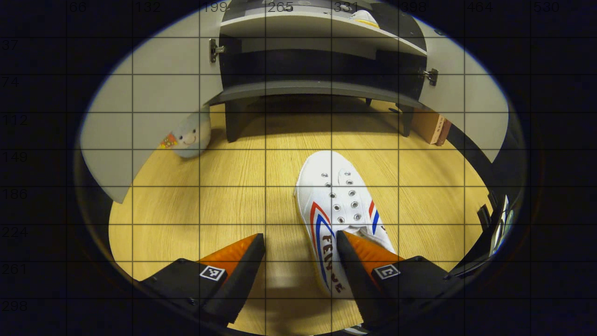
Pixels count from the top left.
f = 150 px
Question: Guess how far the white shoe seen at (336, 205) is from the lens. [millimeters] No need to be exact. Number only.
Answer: 155

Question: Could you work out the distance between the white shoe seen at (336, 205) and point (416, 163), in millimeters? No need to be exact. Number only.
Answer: 273

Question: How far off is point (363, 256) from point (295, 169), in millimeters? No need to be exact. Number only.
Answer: 175

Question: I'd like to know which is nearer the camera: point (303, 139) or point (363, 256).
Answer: point (363, 256)

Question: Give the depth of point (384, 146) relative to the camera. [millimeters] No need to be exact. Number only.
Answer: 308

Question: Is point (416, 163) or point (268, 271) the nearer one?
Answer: point (268, 271)

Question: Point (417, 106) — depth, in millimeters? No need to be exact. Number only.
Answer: 252

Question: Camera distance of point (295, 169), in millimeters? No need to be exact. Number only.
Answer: 236

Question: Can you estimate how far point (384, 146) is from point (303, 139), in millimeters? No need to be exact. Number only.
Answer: 194

